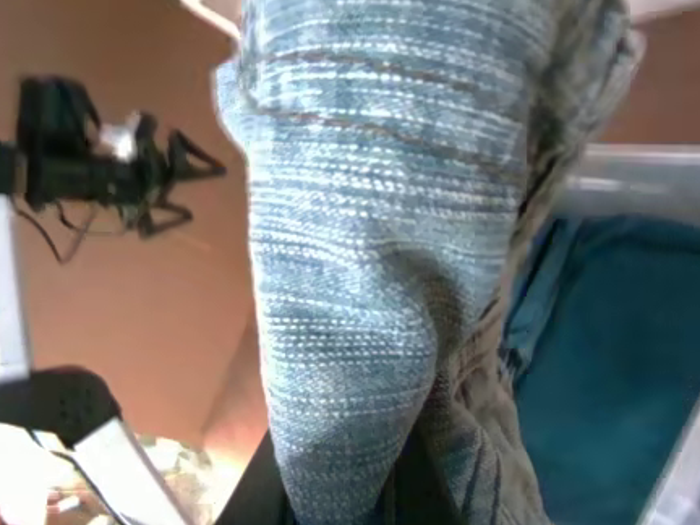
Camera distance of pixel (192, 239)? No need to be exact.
Pixel (192, 239) sits 101 centimetres from the camera.
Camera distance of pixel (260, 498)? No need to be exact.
Pixel (260, 498) sits 6 centimetres from the camera.
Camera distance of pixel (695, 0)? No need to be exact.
Pixel (695, 0) sits 51 centimetres from the camera.
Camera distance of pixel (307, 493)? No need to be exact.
Pixel (307, 493) sits 7 centimetres from the camera.
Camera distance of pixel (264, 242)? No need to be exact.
Pixel (264, 242) sits 7 centimetres from the camera.
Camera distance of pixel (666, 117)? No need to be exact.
Pixel (666, 117) sits 49 centimetres from the camera.
